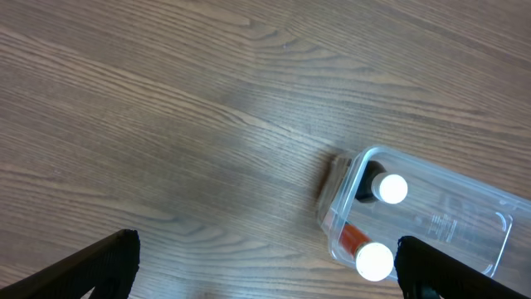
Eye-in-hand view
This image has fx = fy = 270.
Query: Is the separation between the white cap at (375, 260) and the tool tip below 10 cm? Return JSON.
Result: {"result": false}
